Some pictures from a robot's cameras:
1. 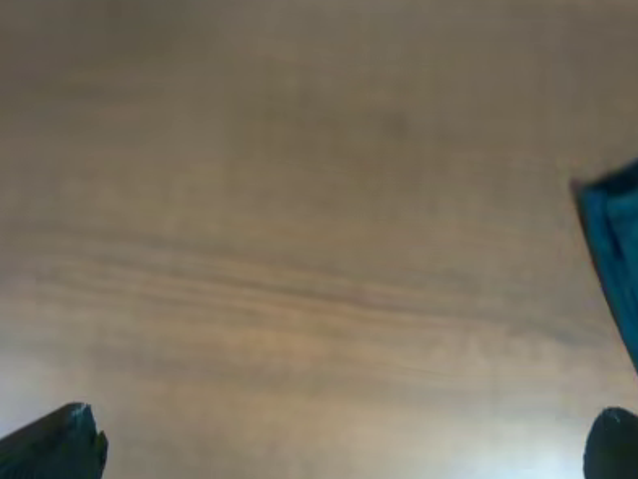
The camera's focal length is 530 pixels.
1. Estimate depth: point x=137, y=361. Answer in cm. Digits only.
40.3
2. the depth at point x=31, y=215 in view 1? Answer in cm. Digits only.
42.5
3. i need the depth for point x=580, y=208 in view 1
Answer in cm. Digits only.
39.7
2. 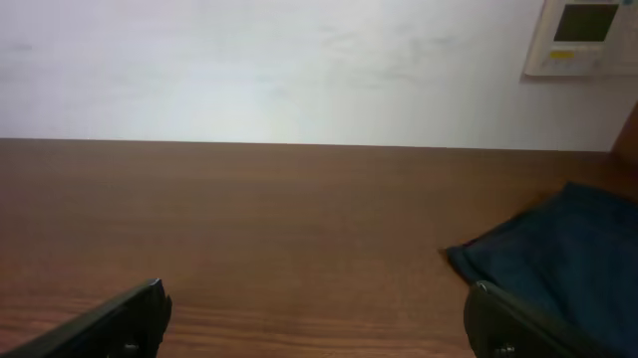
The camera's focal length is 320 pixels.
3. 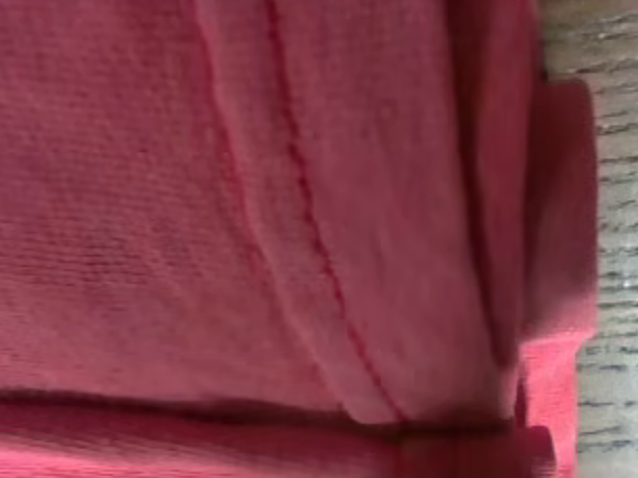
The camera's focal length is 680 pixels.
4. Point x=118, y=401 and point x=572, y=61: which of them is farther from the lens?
point x=118, y=401
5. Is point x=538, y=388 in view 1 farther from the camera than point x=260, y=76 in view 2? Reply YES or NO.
NO
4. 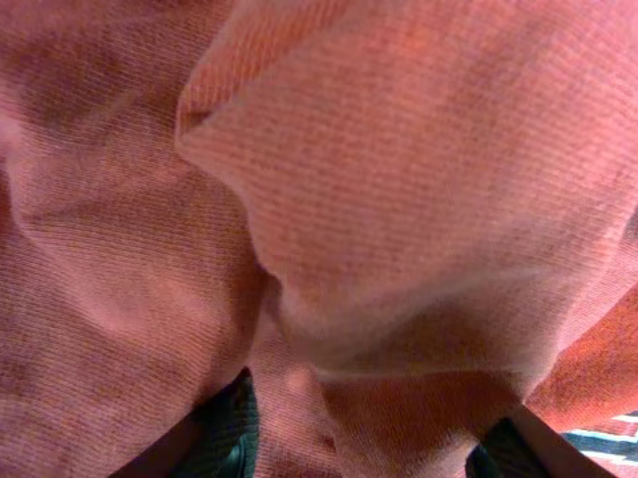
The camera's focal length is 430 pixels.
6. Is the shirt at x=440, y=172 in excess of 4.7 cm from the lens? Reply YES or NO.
YES
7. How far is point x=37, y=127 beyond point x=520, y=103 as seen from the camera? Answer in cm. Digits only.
2.8
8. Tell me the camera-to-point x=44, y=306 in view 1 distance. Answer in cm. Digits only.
41.4
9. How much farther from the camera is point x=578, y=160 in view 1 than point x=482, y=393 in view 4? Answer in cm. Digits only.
32.7
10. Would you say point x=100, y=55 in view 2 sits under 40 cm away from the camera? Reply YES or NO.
NO
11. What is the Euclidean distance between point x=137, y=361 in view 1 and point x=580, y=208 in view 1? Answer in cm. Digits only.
35.8
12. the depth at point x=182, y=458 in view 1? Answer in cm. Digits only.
39.1
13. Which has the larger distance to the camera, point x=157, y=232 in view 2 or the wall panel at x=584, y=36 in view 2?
wall panel at x=584, y=36 in view 2
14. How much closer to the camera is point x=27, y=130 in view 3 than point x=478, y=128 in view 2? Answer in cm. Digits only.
53.8
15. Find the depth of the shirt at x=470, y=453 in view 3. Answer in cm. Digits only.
8.0
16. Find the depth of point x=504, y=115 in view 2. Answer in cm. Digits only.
60.1
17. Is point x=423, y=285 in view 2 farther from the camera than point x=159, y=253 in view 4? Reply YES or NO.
YES
